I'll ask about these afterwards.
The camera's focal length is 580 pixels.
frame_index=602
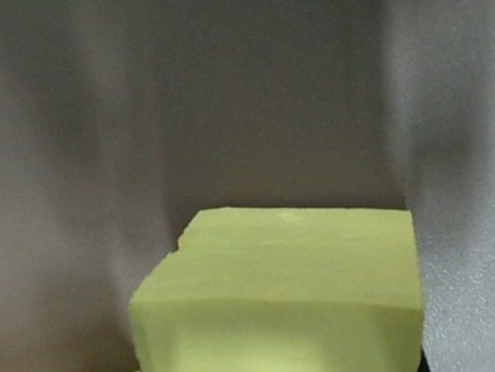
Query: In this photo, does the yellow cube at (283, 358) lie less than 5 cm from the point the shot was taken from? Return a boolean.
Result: False
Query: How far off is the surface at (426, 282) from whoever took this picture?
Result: About 17.9 cm
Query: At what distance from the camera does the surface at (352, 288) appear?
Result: About 12.0 cm
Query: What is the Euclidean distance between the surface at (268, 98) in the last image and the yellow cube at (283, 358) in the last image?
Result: About 8.1 cm
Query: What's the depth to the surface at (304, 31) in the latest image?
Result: About 16.7 cm
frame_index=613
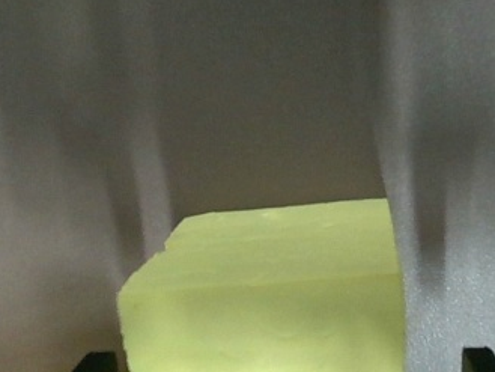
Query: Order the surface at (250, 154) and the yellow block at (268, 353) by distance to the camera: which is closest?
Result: The yellow block at (268, 353)
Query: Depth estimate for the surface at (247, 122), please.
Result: About 17.8 cm
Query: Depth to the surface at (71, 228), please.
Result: About 19.8 cm
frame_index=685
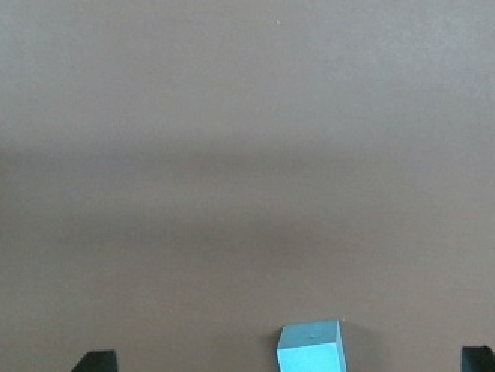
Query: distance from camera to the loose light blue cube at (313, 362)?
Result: About 59.2 cm
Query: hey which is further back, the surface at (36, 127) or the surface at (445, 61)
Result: The surface at (36, 127)
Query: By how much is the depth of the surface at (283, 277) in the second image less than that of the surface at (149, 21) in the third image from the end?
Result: 5.4 cm
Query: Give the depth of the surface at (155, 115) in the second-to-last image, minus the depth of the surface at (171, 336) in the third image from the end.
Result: 6.0 cm
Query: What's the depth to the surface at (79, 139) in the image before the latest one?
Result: About 19.0 cm
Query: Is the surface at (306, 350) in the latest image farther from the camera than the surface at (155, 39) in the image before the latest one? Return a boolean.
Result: True
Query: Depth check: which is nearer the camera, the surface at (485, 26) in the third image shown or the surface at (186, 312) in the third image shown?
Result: The surface at (485, 26) in the third image shown
